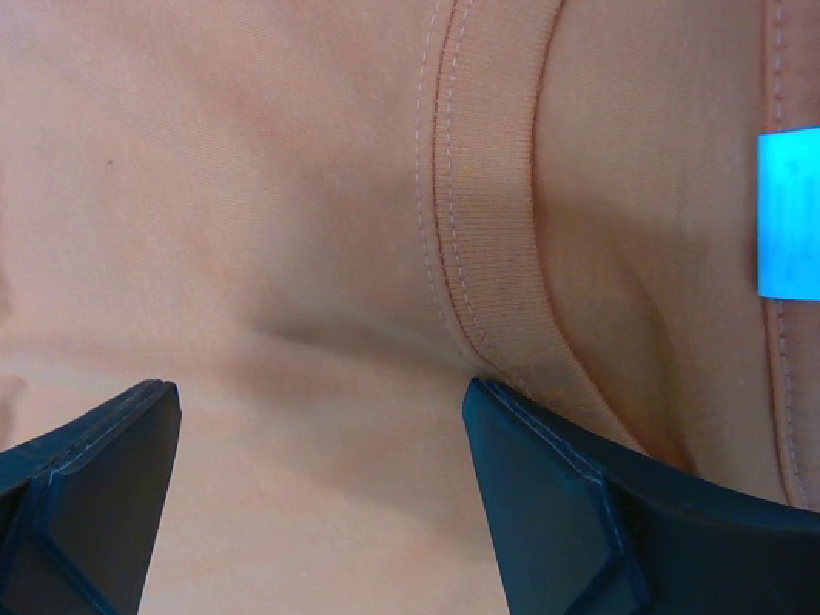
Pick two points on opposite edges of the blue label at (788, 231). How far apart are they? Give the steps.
Physical span ~ 3.0 cm
Edges: (788, 130), (788, 299)
Apparent span = 299 - 130 = 169 px
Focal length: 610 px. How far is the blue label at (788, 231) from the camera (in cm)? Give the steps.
Distance from the camera = focal length * physical span / apparent span = 610 * 3.0 / 169 = 10.8 cm
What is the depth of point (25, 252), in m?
0.195
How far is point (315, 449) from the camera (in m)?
0.179
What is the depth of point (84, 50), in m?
0.155
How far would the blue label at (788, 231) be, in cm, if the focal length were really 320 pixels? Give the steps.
Distance from the camera = focal length * physical span / apparent span = 320 * 3.0 / 169 = 5.7 cm
